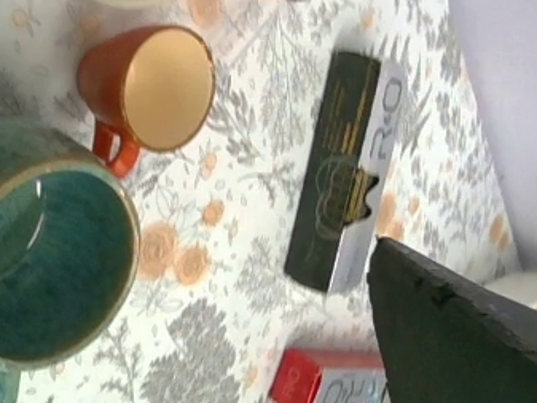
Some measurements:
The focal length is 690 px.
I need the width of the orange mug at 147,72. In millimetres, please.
It's about 67 mm across.
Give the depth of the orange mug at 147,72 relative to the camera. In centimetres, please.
Depth: 33.5 cm.
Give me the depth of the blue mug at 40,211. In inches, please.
About 14.2 in from the camera.
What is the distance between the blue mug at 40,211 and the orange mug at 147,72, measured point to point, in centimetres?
Just about 9.4 cm.
